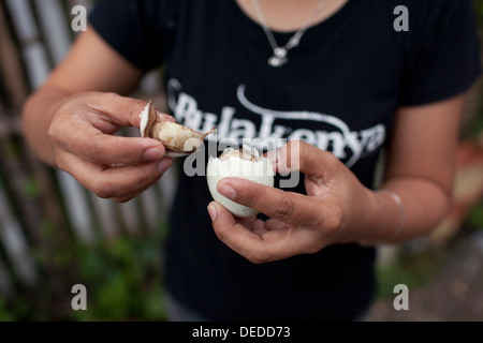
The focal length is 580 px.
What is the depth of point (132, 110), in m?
0.397
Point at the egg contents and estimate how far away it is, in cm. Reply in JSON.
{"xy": [171, 133], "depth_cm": 39.8}
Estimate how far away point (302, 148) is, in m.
0.385
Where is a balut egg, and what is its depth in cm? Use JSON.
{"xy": [238, 169], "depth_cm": 41.6}
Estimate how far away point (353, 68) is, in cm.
46.0
